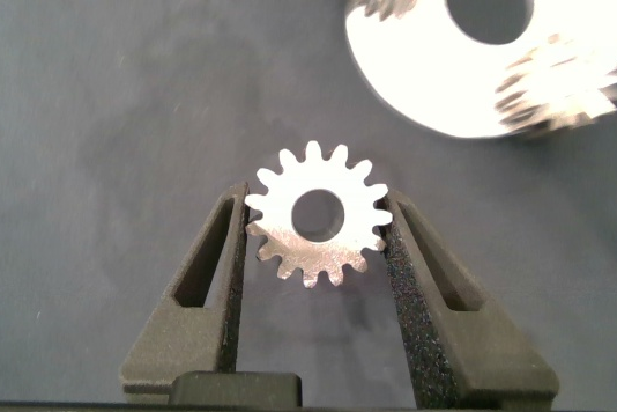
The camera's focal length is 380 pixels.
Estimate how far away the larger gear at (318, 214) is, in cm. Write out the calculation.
True span ≈ 3.7 cm
Edge pixels: (312, 141), (323, 269)
Apparent span = √((323 − 312)² + (269 − 141)²) = 128 px
Distance from the camera = focal length × true span ÷ apparent span = 380 × 3.7 ÷ 128 = 11.0 cm
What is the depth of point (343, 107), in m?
0.205
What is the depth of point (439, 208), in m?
0.202
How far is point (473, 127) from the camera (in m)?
0.197
